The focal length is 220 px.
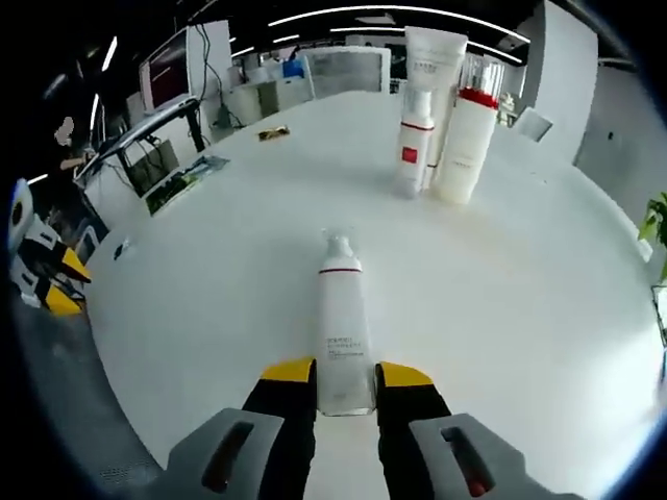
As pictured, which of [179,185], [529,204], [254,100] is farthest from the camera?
[254,100]

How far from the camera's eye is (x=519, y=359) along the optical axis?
113mm

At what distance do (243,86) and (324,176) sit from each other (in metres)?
3.563

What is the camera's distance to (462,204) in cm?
21.9

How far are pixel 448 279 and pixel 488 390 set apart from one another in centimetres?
9.0

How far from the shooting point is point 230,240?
0.611 feet

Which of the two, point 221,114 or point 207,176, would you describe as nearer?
point 207,176

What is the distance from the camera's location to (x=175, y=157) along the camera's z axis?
1.199m

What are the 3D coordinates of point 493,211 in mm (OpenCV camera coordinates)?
(174, -59, 217)

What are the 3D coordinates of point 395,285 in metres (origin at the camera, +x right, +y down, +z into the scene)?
(0.035, 0.018, 0.156)

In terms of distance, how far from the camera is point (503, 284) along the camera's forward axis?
155mm

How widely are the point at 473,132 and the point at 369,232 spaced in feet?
0.444

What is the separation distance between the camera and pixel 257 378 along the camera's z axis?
0.113 metres

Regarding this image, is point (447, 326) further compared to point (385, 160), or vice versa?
point (385, 160)

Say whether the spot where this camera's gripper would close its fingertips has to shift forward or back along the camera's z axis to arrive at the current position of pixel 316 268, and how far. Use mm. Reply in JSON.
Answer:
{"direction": "forward", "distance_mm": 38}

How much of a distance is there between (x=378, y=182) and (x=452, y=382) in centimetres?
21.4

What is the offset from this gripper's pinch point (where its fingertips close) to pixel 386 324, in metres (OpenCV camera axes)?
(0.014, -0.014, 0.010)

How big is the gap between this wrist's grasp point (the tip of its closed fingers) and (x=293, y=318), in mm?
52

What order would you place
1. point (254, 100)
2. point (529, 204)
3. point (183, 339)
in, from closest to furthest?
point (183, 339), point (529, 204), point (254, 100)

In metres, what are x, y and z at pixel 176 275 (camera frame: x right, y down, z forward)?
(-0.159, 0.013, 0.160)

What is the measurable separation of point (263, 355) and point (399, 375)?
8.5 cm

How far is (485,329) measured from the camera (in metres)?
0.131

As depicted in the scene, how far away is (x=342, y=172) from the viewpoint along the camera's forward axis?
25.7 centimetres

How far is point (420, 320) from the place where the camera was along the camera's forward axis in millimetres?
139

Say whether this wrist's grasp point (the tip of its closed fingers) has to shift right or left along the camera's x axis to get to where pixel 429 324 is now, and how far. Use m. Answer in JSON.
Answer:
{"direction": "right", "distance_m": 0.044}

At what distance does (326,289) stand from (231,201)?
183mm

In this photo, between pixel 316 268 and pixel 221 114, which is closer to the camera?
pixel 316 268
